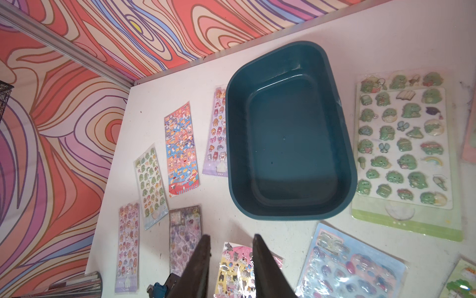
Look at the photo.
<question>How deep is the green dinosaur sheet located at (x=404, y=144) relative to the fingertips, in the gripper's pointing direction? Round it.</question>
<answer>about 6 inches</answer>
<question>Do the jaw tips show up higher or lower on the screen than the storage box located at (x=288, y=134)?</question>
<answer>lower</answer>
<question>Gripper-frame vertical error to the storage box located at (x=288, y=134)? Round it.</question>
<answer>1 inch down</answer>
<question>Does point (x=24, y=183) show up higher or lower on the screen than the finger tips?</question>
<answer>higher</answer>
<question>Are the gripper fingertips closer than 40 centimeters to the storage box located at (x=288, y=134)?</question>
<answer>yes</answer>
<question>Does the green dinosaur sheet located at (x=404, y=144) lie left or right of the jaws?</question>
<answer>right</answer>
